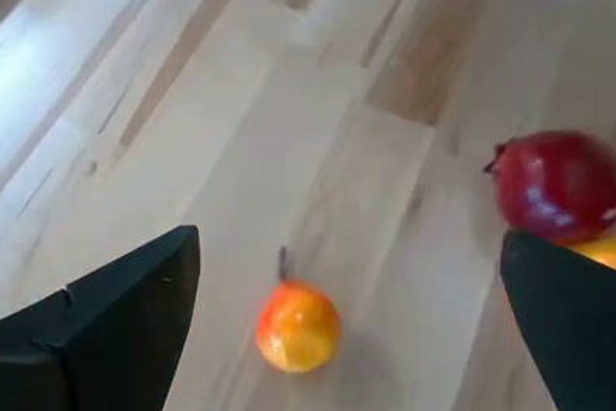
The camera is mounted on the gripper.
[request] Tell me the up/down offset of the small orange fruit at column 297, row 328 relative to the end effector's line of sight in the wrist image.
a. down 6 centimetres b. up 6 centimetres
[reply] a
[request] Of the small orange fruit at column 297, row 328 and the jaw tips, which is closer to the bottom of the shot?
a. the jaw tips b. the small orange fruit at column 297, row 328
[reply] b
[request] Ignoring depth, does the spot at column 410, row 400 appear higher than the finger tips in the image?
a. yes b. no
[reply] b
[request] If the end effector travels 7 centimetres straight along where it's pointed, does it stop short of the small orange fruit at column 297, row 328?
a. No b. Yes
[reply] a
